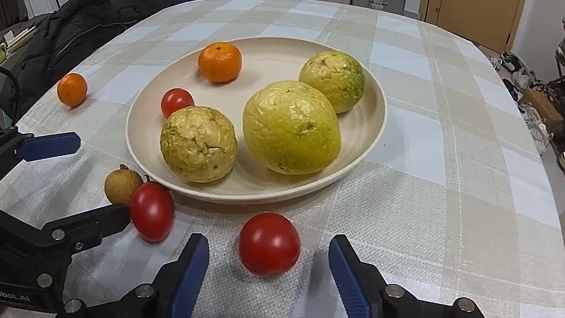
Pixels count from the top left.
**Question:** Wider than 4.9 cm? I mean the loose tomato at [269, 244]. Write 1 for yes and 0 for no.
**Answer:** 0

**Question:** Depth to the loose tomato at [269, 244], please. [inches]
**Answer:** I'd say 4.4 in.

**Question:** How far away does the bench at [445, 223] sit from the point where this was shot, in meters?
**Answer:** About 0.136 m from the camera.

